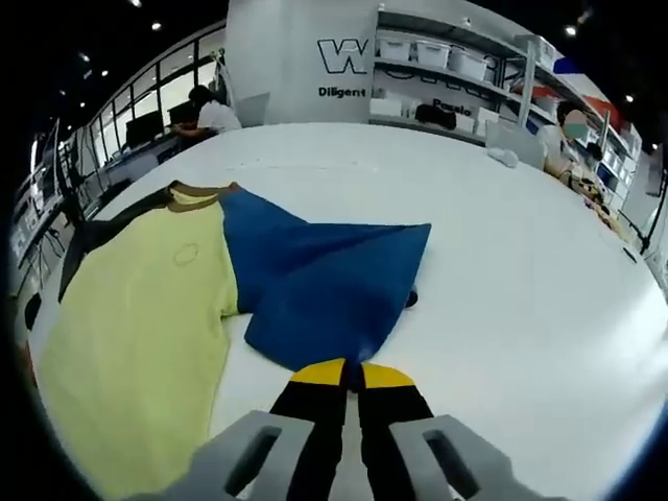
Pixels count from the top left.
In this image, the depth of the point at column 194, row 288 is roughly 0.150 meters.
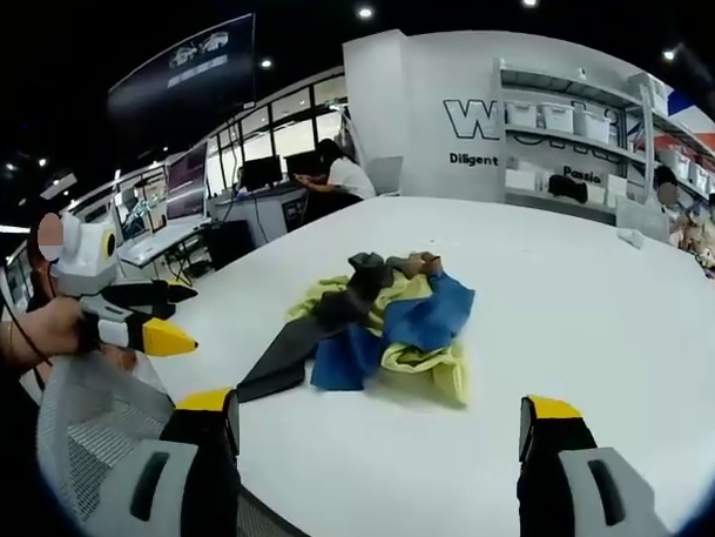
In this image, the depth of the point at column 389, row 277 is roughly 0.326 meters.
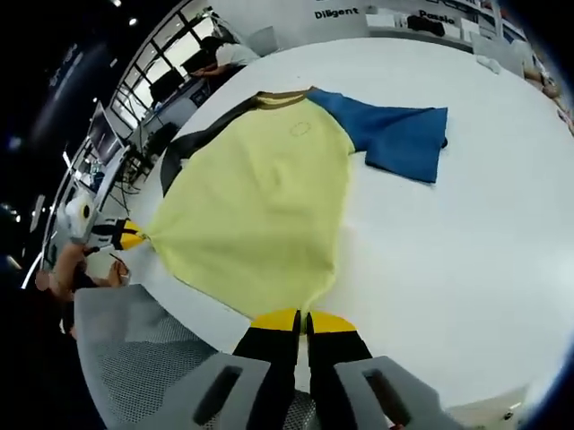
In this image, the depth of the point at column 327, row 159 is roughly 0.223 meters.
